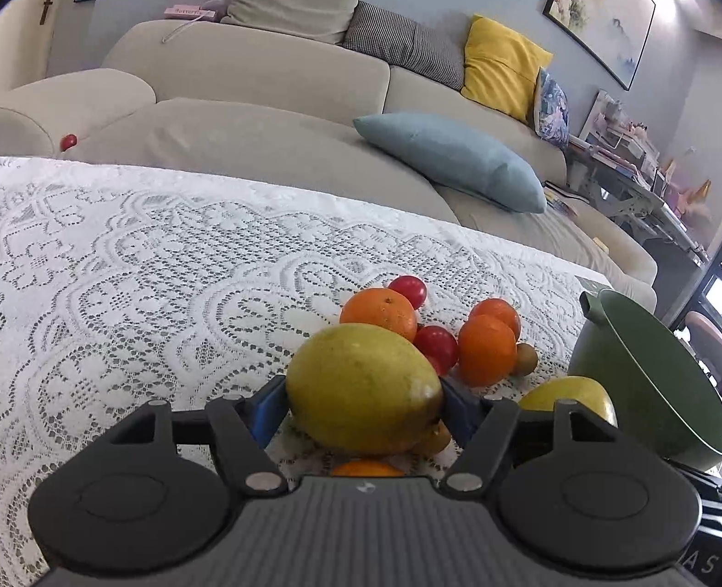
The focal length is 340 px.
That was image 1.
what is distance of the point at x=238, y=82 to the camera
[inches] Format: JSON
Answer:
{"estimate_in": 34.7}
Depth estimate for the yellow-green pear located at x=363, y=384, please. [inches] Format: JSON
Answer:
{"estimate_in": 4.6}
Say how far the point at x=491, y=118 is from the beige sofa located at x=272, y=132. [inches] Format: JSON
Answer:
{"estimate_in": 39.6}
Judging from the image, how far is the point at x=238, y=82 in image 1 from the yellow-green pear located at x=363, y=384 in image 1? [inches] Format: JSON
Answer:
{"estimate_in": 43.5}
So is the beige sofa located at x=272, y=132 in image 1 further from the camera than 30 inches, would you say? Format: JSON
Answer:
{"estimate": false}
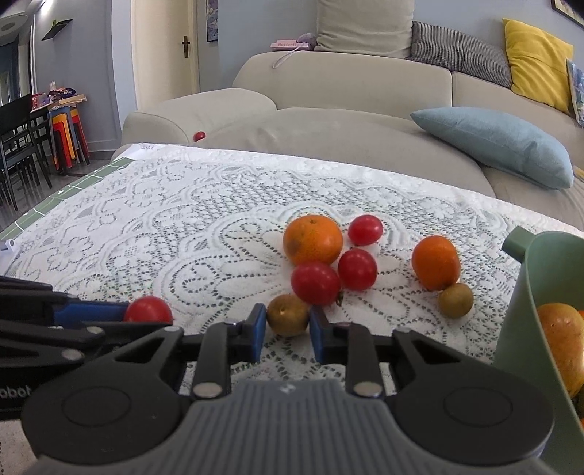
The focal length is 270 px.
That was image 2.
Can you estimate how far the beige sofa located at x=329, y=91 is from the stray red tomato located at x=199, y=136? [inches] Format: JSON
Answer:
{"estimate_in": 25.1}
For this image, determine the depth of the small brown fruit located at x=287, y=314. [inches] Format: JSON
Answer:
{"estimate_in": 6.2}
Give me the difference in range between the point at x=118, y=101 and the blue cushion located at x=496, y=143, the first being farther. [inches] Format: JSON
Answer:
{"estimate_in": 47.9}
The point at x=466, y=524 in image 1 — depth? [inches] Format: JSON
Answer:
{"estimate_in": 1.8}
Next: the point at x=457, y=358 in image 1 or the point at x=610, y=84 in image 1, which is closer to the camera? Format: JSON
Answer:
{"estimate": "point at x=457, y=358 in image 1"}
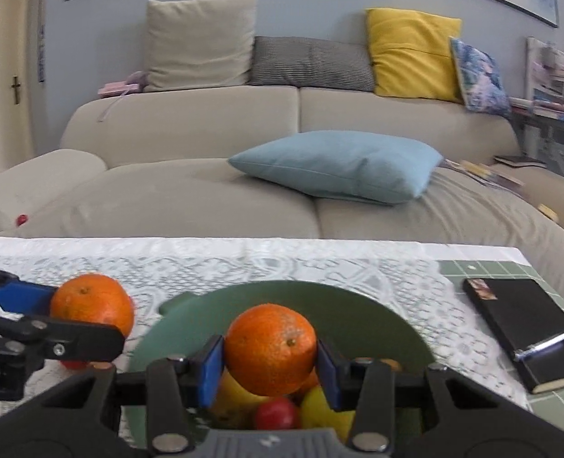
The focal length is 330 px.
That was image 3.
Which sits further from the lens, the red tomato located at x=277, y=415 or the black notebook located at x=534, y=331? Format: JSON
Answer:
{"estimate": "black notebook"}
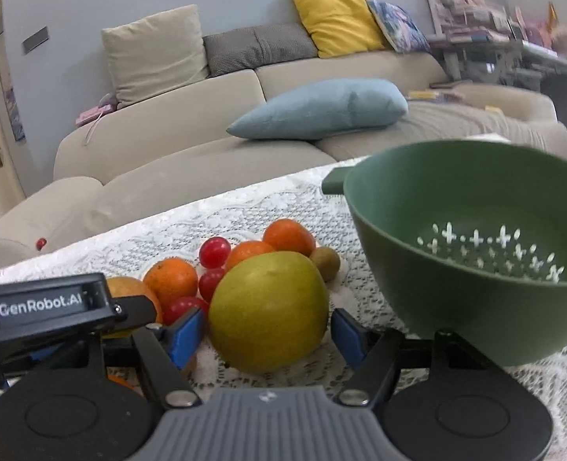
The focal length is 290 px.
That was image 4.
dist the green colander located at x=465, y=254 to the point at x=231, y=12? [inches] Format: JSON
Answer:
{"estimate_in": 57.0}
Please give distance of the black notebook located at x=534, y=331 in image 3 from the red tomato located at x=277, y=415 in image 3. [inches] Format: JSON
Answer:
{"estimate_in": 12.9}
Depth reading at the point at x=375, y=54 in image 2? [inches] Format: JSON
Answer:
{"estimate_in": 37.1}
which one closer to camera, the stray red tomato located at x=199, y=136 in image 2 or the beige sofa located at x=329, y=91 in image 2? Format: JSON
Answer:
{"estimate": "stray red tomato"}
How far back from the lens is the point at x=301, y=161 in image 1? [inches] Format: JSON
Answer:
{"estimate_in": 20.0}
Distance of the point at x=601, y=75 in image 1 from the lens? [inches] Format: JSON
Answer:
{"estimate_in": 49.2}
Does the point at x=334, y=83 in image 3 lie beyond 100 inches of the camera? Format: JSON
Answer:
{"estimate": false}
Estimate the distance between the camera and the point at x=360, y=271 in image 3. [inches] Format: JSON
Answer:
{"estimate_in": 18.4}
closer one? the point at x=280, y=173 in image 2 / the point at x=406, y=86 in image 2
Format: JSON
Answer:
{"estimate": "point at x=280, y=173 in image 2"}
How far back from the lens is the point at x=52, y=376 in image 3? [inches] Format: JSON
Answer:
{"estimate_in": 10.0}
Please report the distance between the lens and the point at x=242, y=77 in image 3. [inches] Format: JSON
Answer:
{"estimate_in": 50.0}
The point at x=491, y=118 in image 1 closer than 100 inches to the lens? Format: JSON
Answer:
{"estimate": true}
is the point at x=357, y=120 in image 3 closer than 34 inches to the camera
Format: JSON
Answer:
{"estimate": false}
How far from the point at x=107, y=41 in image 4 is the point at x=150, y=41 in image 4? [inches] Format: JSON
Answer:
{"estimate_in": 8.1}
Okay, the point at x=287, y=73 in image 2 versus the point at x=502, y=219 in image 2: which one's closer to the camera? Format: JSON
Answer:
{"estimate": "point at x=502, y=219 in image 2"}
